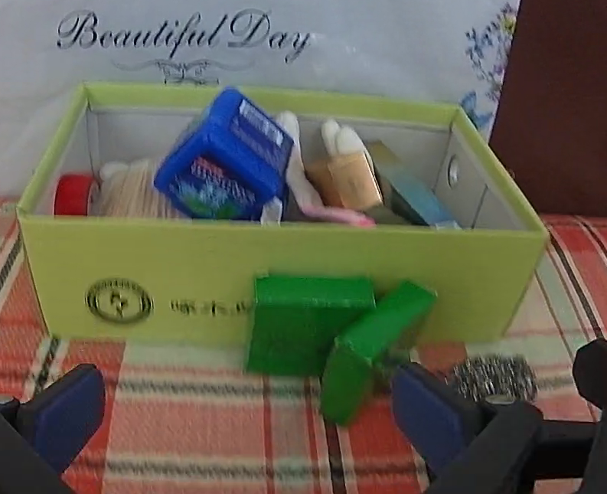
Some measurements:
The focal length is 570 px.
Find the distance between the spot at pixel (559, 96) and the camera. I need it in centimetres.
42.4
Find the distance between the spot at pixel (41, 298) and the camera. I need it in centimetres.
28.2
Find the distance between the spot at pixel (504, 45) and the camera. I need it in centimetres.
39.2
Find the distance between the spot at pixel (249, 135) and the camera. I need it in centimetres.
30.0
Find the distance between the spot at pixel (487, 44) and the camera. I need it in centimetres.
39.0
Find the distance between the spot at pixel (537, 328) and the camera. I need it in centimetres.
36.7
